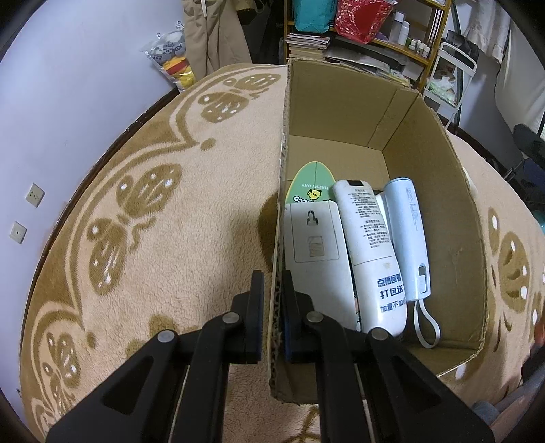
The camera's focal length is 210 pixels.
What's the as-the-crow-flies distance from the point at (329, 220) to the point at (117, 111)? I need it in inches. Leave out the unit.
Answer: 44.2
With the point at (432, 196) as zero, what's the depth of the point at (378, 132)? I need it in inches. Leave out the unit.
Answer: 2.6
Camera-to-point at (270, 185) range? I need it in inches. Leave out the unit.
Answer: 9.1
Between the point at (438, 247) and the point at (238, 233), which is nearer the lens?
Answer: point at (438, 247)
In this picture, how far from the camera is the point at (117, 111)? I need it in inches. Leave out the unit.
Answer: 28.7
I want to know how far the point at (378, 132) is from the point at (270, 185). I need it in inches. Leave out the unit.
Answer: 5.9
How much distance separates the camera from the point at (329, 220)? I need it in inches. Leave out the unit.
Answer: 6.5
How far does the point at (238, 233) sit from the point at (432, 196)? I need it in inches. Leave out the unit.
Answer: 7.6
